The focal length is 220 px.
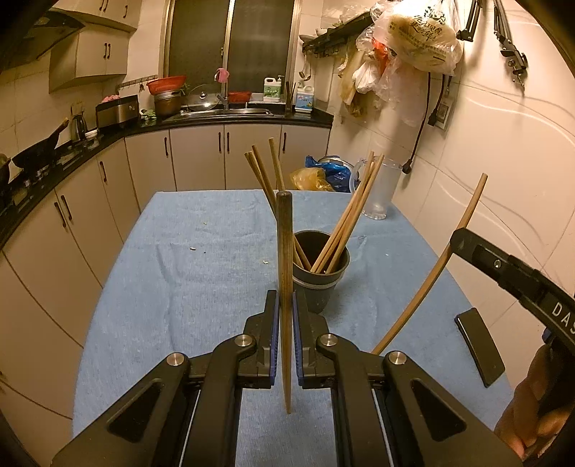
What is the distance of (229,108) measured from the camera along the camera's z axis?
151.2cm

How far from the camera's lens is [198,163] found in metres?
1.345

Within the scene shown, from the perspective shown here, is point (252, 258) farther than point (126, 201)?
No

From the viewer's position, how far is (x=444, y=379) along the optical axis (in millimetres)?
219

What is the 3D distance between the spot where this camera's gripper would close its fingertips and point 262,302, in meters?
0.199

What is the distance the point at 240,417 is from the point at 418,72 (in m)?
0.936

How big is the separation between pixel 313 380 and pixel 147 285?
1.114ft

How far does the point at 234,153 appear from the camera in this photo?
1353mm

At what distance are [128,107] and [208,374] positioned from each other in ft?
5.370

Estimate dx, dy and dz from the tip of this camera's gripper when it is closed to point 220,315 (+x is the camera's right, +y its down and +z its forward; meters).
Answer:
(-0.093, 0.073, 0.161)

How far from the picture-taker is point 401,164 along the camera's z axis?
0.729m

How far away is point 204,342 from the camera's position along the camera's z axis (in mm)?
254

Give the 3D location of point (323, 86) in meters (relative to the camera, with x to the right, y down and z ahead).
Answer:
(0.273, -1.105, 1.304)

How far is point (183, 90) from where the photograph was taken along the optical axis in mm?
1310

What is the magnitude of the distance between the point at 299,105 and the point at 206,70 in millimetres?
878

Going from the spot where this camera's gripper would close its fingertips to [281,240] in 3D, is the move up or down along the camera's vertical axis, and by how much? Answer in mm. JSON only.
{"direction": "up", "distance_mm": 34}

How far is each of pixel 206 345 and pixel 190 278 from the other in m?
0.124

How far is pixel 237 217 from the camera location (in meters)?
0.478

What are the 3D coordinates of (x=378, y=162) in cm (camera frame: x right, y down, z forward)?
(11.7, -9.8, 25.1)

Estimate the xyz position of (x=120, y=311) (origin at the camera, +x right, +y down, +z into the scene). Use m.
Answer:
(-0.256, 0.111, 0.258)

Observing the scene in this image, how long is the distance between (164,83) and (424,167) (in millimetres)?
1742

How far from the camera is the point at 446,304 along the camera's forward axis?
336 mm

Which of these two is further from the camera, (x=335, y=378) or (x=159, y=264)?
(x=159, y=264)

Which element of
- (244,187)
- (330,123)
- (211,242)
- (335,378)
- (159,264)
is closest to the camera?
(335,378)

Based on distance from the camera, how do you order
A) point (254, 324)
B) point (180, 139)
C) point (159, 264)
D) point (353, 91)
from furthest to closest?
point (180, 139) > point (353, 91) > point (159, 264) > point (254, 324)

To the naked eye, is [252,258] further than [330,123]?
No

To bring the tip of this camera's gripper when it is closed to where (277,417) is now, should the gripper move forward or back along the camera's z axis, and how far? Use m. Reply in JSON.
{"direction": "forward", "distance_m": 0.060}
